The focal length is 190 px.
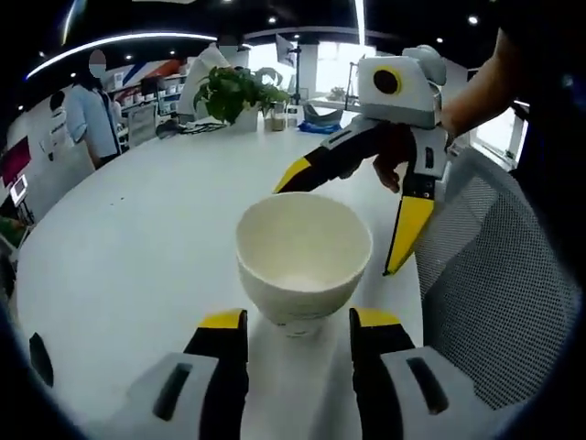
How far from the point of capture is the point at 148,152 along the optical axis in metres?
0.602

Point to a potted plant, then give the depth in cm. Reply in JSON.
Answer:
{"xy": [233, 91], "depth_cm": 55.3}

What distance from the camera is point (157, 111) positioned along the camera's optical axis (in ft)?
5.223

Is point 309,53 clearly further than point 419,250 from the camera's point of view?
Yes

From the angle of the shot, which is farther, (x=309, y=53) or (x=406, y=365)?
(x=309, y=53)

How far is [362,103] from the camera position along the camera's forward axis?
156 millimetres

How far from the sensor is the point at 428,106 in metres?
0.108

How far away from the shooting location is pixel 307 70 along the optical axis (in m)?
4.344

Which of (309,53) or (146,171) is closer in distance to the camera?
(146,171)

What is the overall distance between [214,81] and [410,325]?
846 mm

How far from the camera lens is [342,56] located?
378.3 centimetres

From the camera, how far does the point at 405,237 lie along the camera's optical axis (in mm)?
111

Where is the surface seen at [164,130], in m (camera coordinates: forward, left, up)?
(0.753, 0.686, 0.463)

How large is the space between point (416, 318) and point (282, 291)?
180mm

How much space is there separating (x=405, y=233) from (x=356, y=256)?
0.039 meters

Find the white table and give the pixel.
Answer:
(119, 247)

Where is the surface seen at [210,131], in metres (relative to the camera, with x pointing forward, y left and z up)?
(0.789, 0.413, 0.421)

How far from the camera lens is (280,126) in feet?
2.442

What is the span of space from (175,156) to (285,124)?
0.473 meters
